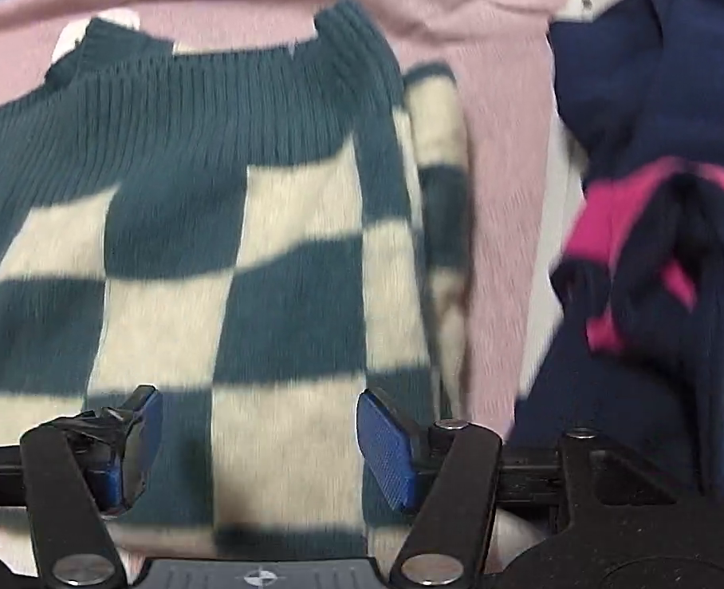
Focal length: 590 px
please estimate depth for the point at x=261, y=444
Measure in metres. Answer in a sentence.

I'd estimate 0.17 metres.

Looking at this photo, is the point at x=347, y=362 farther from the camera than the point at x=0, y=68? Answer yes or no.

No

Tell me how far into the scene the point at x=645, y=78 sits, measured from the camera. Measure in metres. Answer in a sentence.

The camera is 0.15 metres from the point at x=645, y=78.

